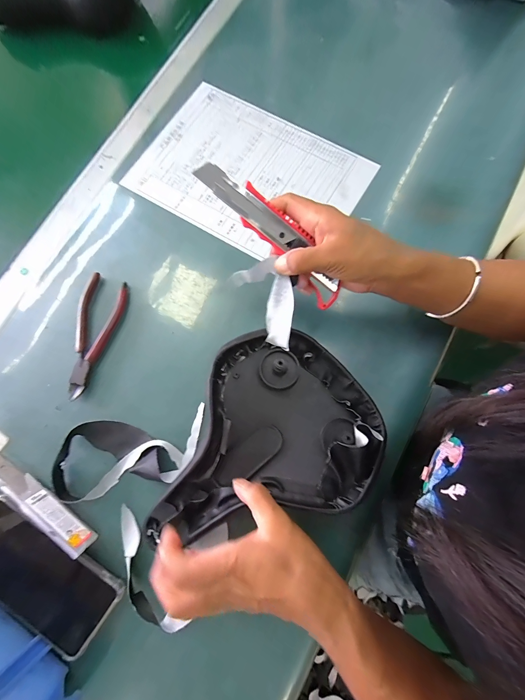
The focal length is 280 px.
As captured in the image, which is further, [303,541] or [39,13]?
[39,13]

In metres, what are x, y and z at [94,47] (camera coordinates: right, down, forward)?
(-0.291, -0.514, 0.545)

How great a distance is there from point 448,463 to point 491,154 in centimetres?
44.9

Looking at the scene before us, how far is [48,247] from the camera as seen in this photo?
15.11 inches

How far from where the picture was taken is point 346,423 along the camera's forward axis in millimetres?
258

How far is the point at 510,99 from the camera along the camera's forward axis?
45.8 centimetres

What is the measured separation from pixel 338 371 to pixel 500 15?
2.216 ft

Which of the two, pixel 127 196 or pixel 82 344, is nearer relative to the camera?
pixel 82 344

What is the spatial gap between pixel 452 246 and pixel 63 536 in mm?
588

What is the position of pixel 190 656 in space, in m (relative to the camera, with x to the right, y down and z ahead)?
(-0.076, 0.322, 0.253)

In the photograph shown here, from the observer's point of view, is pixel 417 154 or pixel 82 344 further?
pixel 417 154

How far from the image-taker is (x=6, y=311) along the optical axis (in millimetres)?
360

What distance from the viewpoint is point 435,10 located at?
523 millimetres

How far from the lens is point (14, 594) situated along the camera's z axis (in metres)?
0.266

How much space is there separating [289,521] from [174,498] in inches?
4.53

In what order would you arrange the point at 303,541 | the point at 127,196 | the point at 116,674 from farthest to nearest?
1. the point at 127,196
2. the point at 116,674
3. the point at 303,541

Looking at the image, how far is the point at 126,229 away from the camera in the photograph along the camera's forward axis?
395 mm

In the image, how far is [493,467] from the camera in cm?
17.2

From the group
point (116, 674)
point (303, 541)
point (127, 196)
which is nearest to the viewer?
point (303, 541)

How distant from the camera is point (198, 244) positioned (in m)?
0.386

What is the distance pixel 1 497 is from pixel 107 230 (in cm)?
34.1

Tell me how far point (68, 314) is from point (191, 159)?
27.4 cm

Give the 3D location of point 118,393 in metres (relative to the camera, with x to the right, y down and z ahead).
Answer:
(-0.175, 0.057, 0.333)
